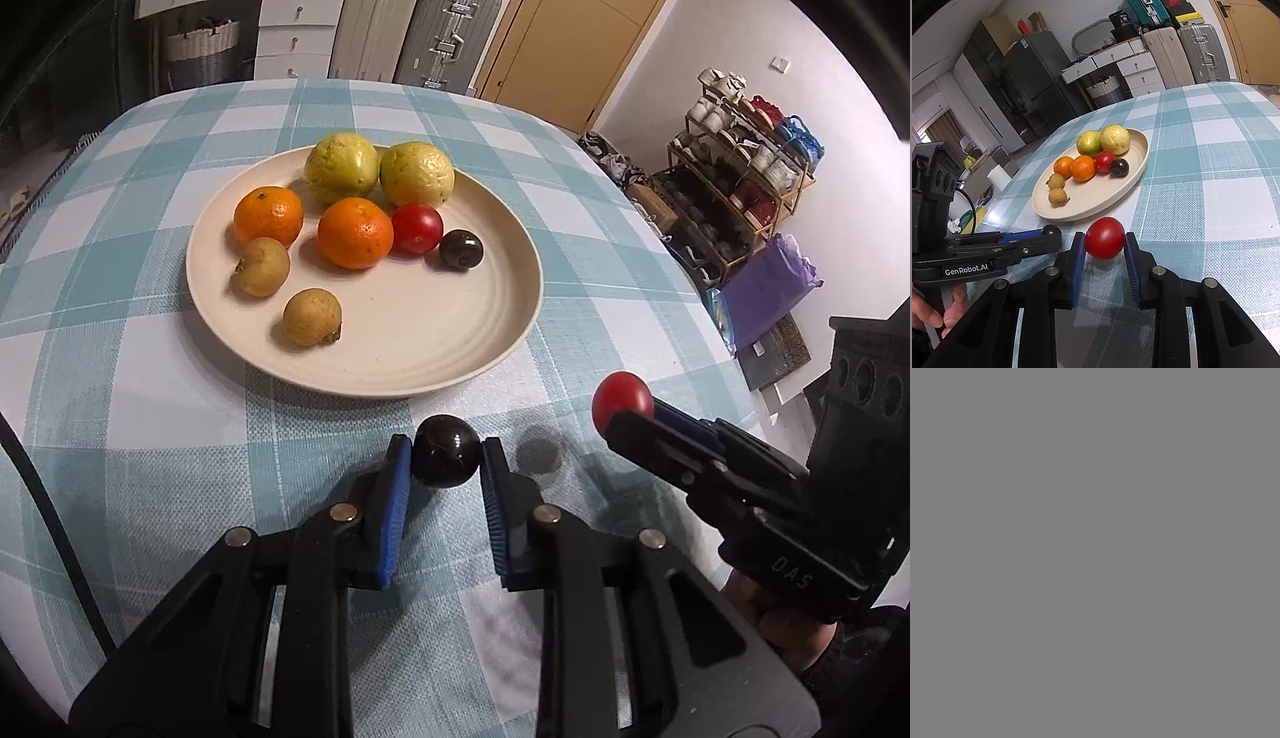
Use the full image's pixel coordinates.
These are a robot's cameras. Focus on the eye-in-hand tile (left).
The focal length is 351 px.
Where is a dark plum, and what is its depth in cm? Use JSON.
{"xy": [460, 248], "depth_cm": 19.2}
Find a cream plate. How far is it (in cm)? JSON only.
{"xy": [444, 340], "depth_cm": 17.8}
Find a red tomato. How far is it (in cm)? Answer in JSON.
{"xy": [417, 227], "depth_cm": 18.4}
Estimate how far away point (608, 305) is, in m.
0.247
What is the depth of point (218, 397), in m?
0.130
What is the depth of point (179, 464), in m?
0.110
